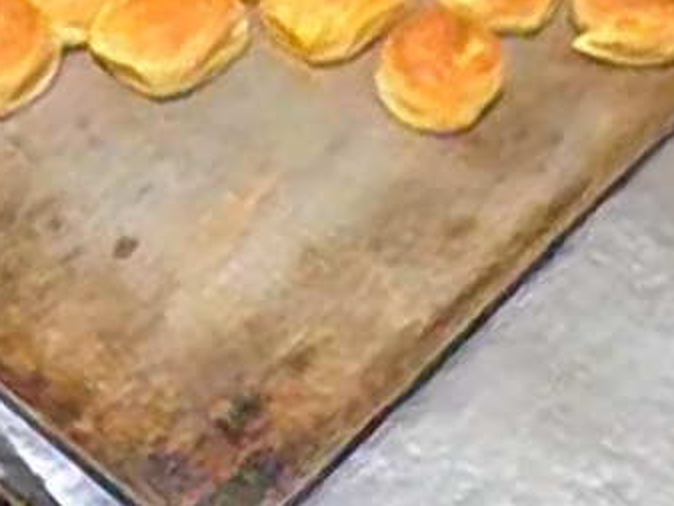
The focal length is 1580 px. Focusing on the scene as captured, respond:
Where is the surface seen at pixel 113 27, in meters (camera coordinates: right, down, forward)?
(-0.110, -0.111, 0.778)

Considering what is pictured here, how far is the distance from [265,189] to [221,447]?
0.141 m

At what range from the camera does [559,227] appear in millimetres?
744

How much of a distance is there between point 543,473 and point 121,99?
0.277 m

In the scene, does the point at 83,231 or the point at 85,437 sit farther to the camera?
the point at 83,231

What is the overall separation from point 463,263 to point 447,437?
0.298 feet

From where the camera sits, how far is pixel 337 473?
65.6cm

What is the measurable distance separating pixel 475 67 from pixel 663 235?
0.127 m

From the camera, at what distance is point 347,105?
766 mm

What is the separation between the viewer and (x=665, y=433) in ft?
2.218

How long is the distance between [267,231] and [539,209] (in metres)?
0.129

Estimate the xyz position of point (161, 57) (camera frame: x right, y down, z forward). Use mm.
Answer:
(-86, -95, 771)

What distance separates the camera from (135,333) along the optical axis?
690 mm

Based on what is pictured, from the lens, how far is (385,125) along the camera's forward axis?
763 mm

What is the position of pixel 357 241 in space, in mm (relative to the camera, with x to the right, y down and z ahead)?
(9, -5, 726)

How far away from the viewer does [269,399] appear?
66.9 cm

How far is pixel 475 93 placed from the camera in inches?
30.71

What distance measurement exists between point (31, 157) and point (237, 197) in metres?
0.102

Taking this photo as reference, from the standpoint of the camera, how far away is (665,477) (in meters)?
0.662
